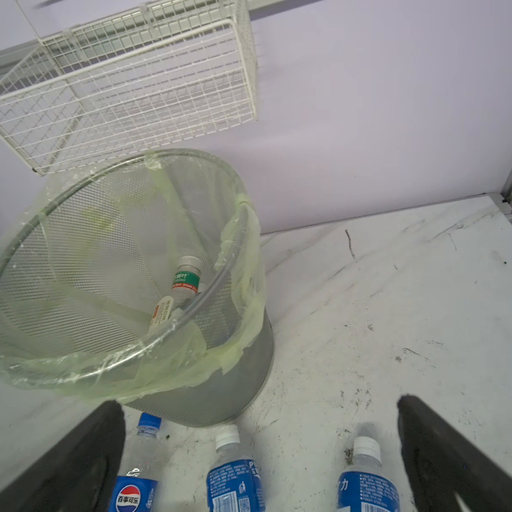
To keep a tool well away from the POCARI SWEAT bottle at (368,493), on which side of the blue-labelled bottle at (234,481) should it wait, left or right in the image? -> Left.
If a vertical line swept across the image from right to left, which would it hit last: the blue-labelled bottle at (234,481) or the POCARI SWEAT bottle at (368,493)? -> The blue-labelled bottle.
